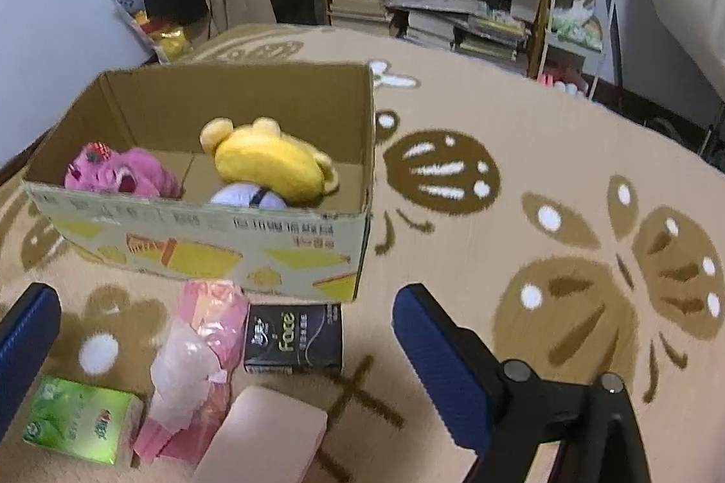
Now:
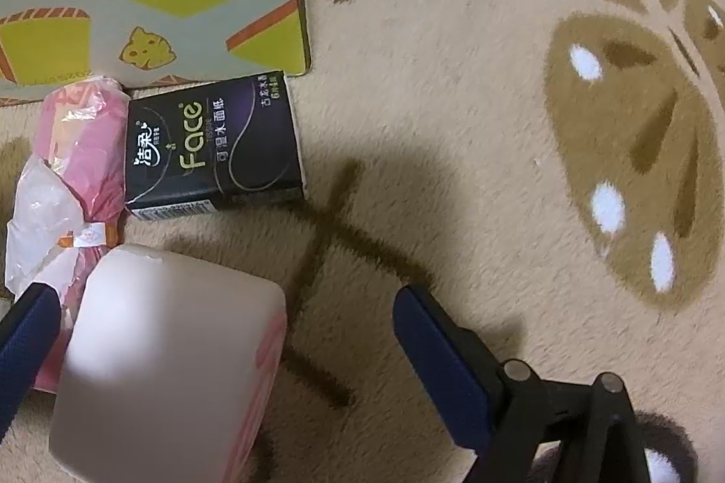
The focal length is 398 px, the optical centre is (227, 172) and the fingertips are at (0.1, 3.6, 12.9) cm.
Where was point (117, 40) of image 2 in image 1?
[251, 269]
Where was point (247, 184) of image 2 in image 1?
[314, 363]
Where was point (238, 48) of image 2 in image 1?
[319, 286]
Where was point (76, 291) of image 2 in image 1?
[208, 404]
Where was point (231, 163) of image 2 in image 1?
[307, 351]
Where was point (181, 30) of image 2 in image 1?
[291, 274]
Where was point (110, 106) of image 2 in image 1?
[239, 305]
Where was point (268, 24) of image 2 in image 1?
[339, 279]
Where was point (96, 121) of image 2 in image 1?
[229, 311]
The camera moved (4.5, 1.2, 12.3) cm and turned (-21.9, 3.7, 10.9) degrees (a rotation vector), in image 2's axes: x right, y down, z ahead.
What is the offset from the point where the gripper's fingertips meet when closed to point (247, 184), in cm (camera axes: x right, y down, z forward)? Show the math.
Match in image 1: (314, 363)
Lens distortion: too large to triangulate
Depth ≈ 13.2 cm
Right of the camera = (x - centre x) × depth / focal length = (247 - 227) × 13.2 / 398 = 0.7 cm
Down from the camera = (y - centre y) × depth / focal length = (184 - 172) × 13.2 / 398 = 0.4 cm
From the fingertips = (right, down, depth) - fingertips = (0.7, 0.4, 13.2) - (0.1, 3.6, 12.9) = (0.6, -3.2, 0.3) cm
Would closing now pinch that exact spot? no
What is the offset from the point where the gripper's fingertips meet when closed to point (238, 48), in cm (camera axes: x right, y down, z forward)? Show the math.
Match in image 1: (319, 286)
Lens distortion: too large to triangulate
Depth ≈ 14.8 cm
Right of the camera ≈ 0.4 cm
Down from the camera ≈ -4.8 cm
From the fingertips = (right, down, depth) - fingertips = (0.4, -4.8, 14.8) - (0.1, 3.6, 12.9) = (0.3, -8.4, 1.9) cm
Would closing now pinch that exact spot? no
